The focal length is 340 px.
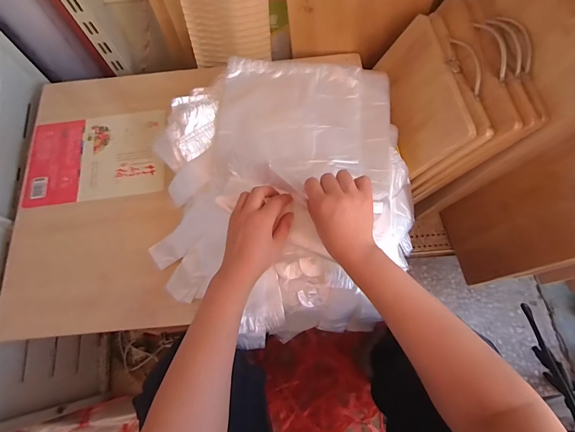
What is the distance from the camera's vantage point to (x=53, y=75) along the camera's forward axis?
78.2cm

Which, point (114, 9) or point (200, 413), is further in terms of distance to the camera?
point (114, 9)

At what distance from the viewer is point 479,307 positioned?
87.1 cm

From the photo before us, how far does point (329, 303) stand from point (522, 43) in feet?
1.581

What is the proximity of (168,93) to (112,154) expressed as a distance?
0.254 metres

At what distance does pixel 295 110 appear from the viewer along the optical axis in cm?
55.7

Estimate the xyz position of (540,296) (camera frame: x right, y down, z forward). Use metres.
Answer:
(0.652, 0.206, 0.867)

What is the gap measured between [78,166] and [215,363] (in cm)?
48.0

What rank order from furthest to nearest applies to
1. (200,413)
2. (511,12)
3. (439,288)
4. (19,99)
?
(439,288), (19,99), (511,12), (200,413)

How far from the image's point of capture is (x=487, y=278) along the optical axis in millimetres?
692

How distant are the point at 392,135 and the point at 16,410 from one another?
81.8cm

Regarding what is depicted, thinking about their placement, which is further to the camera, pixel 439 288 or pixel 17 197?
pixel 439 288

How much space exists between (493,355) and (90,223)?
2.336 ft

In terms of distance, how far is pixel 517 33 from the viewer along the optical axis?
1.649ft

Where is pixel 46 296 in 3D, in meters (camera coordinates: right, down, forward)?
(-0.452, 0.150, 0.630)

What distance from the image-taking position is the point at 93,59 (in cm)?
75.5

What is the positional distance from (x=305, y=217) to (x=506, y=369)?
297mm

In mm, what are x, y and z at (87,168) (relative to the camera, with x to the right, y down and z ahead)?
(-373, -89, 628)

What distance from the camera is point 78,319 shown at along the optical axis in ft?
2.305

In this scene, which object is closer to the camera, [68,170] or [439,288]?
[68,170]

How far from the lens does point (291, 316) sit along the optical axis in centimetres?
50.1

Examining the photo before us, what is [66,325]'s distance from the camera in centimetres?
67.2

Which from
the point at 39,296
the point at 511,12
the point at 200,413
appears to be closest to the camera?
the point at 200,413
